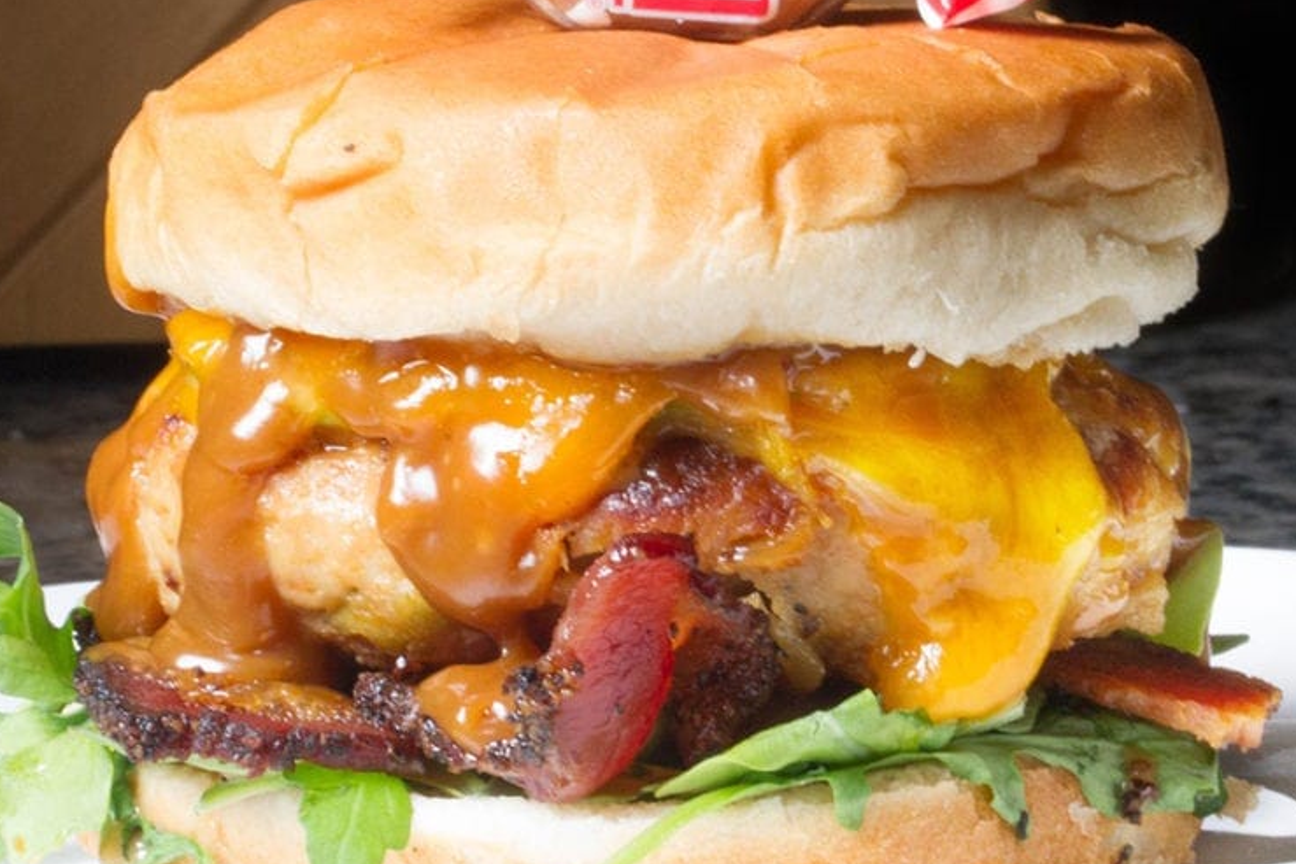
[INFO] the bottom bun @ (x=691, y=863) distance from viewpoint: 39.3 centimeters
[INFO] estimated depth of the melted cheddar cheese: 39.7 centimeters
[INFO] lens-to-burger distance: 40.2 centimeters
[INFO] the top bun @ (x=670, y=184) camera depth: 38.9 centimeters
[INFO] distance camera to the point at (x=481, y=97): 39.6 centimeters
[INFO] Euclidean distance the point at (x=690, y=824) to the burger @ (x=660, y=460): 3.2 centimeters
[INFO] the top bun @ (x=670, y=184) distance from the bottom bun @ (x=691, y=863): 5.7 centimeters
